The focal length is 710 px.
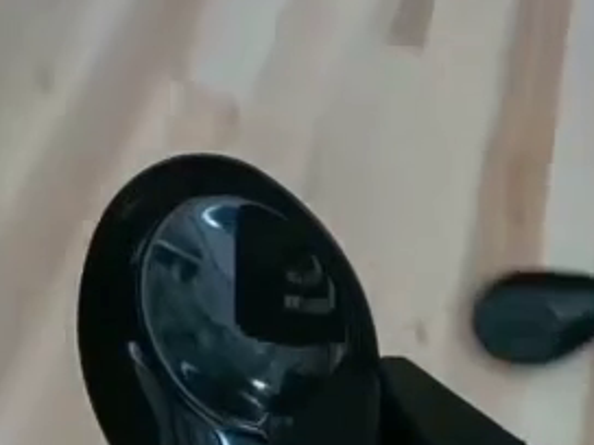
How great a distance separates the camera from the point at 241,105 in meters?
0.393

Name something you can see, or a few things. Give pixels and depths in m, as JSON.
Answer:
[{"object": "glossy oval black plate", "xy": [230, 341], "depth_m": 0.111}]

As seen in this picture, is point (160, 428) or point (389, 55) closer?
point (160, 428)

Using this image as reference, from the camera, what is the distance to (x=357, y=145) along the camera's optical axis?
394 mm

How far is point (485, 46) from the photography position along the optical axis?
44.9cm

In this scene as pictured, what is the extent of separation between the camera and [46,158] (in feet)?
1.169

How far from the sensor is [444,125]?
0.412m

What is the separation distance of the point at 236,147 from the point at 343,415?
1.005 feet

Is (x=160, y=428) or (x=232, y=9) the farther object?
(x=232, y=9)

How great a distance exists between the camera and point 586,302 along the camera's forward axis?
349 mm

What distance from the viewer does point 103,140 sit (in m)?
0.367

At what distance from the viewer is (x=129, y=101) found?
381 millimetres

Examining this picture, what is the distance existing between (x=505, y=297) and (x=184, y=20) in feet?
0.777

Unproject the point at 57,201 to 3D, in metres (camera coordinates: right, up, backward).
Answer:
(-0.116, 0.010, -0.346)

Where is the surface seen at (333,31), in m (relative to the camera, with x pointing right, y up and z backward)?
(0.022, 0.114, -0.432)

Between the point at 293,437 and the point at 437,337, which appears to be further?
the point at 437,337

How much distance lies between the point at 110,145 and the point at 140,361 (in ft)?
0.894

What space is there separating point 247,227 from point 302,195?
0.256 metres
